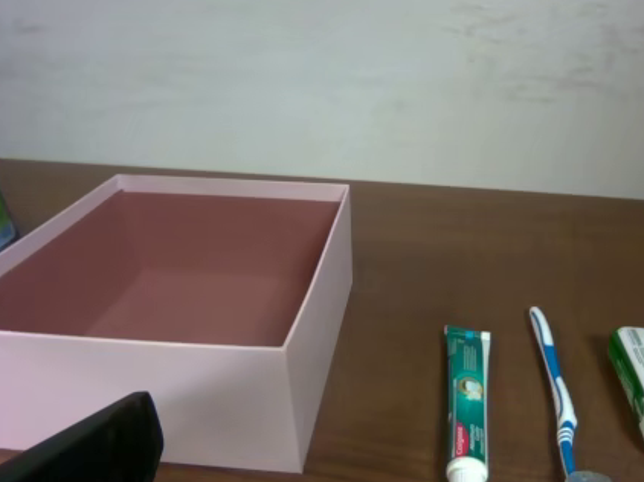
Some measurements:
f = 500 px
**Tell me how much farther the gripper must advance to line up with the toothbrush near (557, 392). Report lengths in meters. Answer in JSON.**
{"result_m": 0.175}

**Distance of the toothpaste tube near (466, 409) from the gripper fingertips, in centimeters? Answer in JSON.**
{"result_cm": 21.0}

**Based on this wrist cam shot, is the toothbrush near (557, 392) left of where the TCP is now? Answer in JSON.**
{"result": false}

